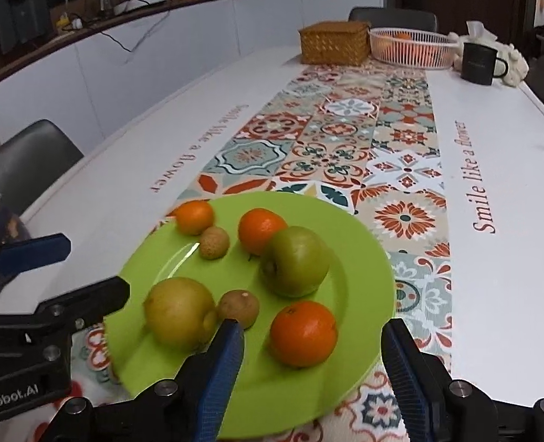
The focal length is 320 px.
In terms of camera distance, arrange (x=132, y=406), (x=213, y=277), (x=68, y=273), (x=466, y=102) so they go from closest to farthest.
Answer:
(x=132, y=406) → (x=213, y=277) → (x=68, y=273) → (x=466, y=102)

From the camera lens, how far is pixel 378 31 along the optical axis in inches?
31.54

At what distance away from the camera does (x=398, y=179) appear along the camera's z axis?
1.114 feet

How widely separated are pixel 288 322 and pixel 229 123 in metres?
0.41

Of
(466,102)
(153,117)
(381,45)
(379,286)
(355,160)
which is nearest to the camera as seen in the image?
(379,286)

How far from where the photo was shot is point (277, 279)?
216 mm

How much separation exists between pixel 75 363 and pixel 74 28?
1439mm

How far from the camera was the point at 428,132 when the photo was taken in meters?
0.42

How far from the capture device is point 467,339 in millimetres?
187

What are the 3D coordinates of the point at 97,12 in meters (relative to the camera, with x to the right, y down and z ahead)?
(-0.917, -1.052, 1.209)

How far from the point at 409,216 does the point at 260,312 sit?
6.64 inches

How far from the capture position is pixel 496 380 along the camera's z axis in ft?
0.52

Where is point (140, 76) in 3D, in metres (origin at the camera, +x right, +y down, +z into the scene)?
(-0.563, -0.603, 1.189)

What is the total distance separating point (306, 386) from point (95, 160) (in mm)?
521

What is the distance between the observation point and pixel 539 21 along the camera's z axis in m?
1.21

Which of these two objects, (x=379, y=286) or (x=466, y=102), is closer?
(x=379, y=286)

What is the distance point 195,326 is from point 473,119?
1.726 ft

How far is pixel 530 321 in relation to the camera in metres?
0.18

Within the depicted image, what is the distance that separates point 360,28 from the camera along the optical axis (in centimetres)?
71.4

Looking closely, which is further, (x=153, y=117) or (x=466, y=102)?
(x=153, y=117)

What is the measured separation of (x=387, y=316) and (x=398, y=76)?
0.64m

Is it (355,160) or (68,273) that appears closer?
(68,273)

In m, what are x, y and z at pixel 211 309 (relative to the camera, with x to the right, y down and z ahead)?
(-0.041, 0.058, 0.208)
